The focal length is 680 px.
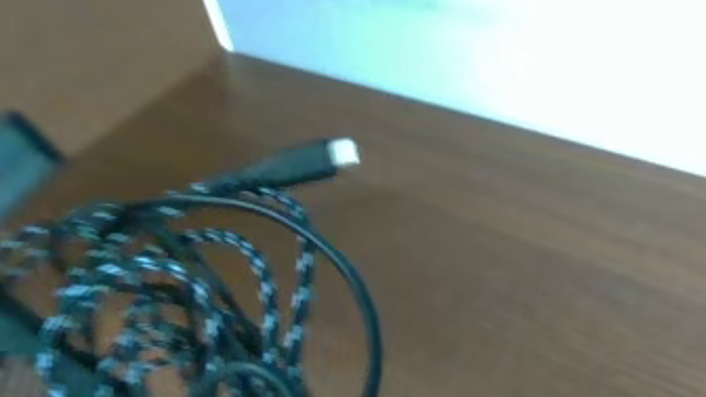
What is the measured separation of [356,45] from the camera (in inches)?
33.77

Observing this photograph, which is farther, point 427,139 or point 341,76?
point 341,76

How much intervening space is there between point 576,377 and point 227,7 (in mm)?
718

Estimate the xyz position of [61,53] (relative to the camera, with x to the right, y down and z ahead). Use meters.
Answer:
(-0.366, -0.181, 0.860)

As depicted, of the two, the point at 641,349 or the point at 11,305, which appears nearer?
the point at 11,305

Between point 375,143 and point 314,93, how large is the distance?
0.506 ft

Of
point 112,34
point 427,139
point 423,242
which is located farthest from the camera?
point 112,34

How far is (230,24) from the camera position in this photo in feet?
3.328

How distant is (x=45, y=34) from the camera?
83.8 cm

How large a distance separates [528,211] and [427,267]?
4.49 inches

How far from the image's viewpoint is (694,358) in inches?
19.63

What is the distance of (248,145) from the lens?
84.1 centimetres

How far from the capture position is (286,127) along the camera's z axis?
85.2 cm

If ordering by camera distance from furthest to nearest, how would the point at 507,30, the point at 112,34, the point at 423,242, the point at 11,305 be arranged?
the point at 112,34
the point at 507,30
the point at 423,242
the point at 11,305

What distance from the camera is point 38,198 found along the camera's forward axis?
0.850 meters

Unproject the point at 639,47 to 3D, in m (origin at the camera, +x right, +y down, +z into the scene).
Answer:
(0.249, -0.130, 0.612)

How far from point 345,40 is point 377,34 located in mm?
59

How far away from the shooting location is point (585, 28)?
0.638 meters

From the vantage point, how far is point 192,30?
3.282 feet

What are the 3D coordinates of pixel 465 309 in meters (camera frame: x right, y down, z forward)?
(0.095, 0.095, 0.576)

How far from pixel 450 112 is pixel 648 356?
1.260 ft

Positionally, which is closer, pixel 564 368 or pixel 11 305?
pixel 11 305

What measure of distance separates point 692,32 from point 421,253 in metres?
0.289
